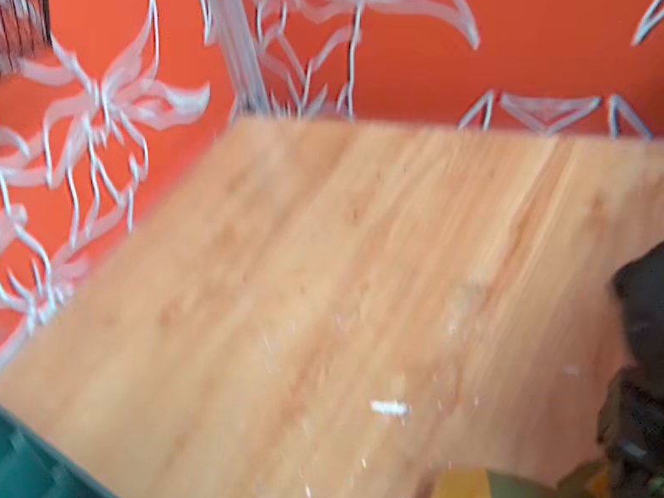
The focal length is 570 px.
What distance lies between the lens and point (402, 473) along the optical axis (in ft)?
1.400

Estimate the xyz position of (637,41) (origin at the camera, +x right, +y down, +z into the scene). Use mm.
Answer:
(310, -201, 668)

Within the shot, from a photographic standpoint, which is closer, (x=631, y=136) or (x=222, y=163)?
(x=631, y=136)

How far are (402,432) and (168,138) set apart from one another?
21.19 inches

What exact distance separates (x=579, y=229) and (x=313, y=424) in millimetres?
303

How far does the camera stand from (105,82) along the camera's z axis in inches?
27.28

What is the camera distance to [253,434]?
1.544ft

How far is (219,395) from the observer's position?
1.660 ft

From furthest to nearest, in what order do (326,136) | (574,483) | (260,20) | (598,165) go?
(260,20) → (326,136) → (598,165) → (574,483)

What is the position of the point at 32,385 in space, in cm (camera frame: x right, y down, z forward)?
(-32.0, 13.6, 55.7)

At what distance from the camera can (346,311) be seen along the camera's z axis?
1.810ft

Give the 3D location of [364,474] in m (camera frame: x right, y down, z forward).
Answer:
(0.021, 0.158, 0.429)

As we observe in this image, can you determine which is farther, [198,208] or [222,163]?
[222,163]

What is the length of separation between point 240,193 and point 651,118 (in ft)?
1.558

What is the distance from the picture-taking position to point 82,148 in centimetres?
67.8

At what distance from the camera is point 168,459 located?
465 mm

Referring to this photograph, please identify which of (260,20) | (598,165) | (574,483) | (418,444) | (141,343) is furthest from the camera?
(260,20)

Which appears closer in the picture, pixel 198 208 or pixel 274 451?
pixel 274 451

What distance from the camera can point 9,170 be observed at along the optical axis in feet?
1.951

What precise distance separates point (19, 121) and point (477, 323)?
1.709ft

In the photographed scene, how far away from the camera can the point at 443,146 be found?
2.349ft

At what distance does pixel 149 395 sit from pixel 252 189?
0.996 ft

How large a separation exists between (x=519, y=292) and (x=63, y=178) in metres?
0.521
